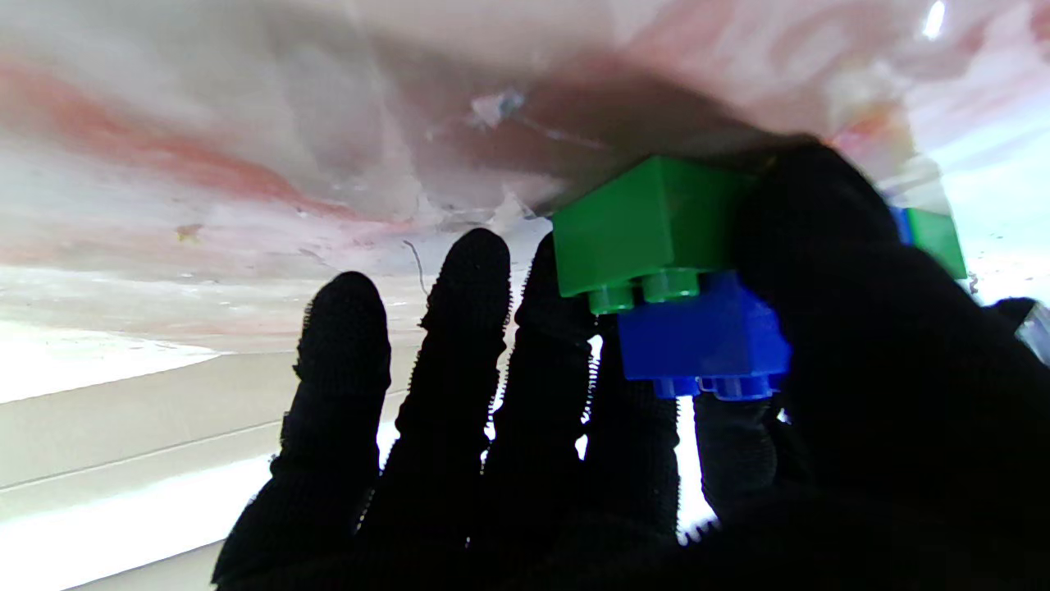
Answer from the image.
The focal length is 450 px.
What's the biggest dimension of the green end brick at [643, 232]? Around 3.4 centimetres, longest side.
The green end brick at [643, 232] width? 2.4 centimetres
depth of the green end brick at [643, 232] Depth: 7.7 centimetres.
